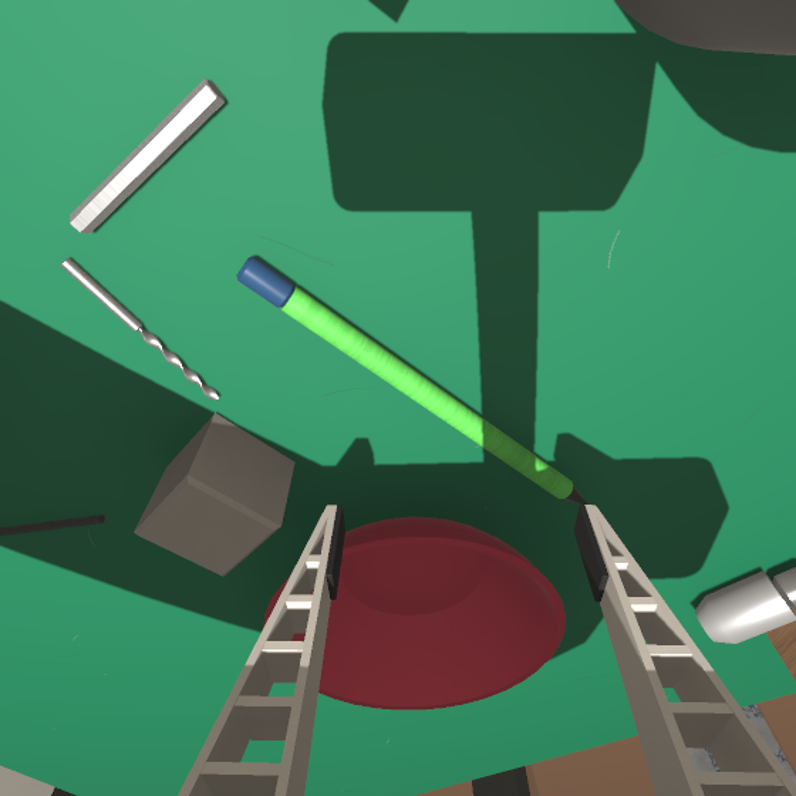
side offset from the fingertips to the pen = Left 1.6cm.
side offset from the fingertips to the block at (218, 498) = Left 6.7cm.
side offset from the fingertips to point (533, 130) = Right 1.5cm.
side offset from the fingertips to the plug = Right 12.3cm.
side offset from the fingertips to the drill bit at (132, 323) = Left 9.2cm.
side offset from the fingertips to the driver bit at (51, 525) = Left 14.5cm.
fingertips to the drill bit at (132, 323) along approach axis = 3.7cm.
the driver bit at (148, 157) left-right offset from the gripper axis = Left 7.5cm.
